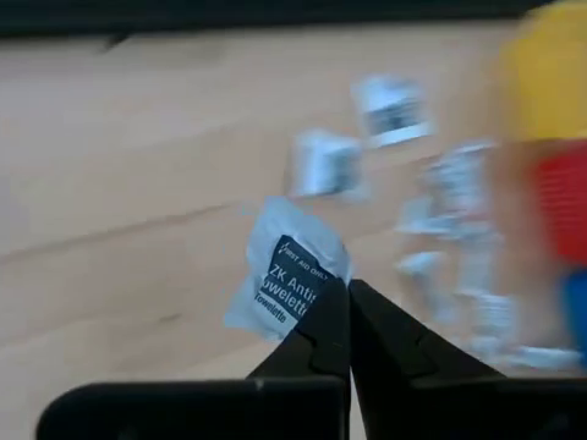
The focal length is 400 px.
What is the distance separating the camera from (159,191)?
0.822ft

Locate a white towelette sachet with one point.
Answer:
(284, 284)

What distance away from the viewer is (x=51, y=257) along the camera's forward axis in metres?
0.226

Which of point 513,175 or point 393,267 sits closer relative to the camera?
point 393,267

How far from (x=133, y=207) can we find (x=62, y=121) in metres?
0.063

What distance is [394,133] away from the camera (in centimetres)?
31.7

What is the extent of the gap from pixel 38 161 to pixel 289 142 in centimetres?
15.4

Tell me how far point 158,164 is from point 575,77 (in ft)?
1.385

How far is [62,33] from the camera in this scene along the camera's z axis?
0.769ft

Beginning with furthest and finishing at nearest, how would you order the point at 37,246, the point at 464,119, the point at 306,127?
the point at 464,119, the point at 306,127, the point at 37,246

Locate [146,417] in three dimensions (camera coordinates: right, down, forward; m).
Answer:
(-0.013, 0.018, 0.036)

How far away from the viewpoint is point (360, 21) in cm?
31.2

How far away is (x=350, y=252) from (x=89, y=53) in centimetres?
21.4

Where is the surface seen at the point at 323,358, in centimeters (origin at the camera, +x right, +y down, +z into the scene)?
(0.5, 2.2, 6.3)

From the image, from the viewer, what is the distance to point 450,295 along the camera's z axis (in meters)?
0.321

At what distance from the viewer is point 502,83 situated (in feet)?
1.203

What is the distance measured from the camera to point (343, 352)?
6.6cm

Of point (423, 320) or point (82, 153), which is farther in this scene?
point (423, 320)
